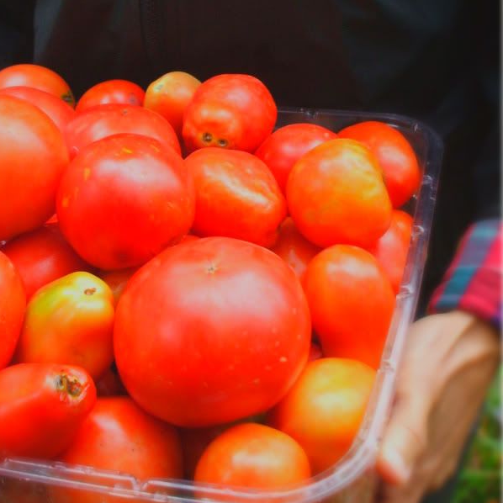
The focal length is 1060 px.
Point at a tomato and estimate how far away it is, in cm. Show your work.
Position in the image: (211, 331)
Opposite edges: (122, 379), (299, 285)
Size in the image = √((299 - 122)² + (379 - 285)²) = 200 px
Actual size ≈ 8.2 cm
Depth = focal length × actual size / size in the image = 1060 × 8.2 / 200 = 43.5 cm
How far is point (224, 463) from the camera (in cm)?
41.9
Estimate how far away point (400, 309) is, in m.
0.494
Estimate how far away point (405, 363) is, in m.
0.469
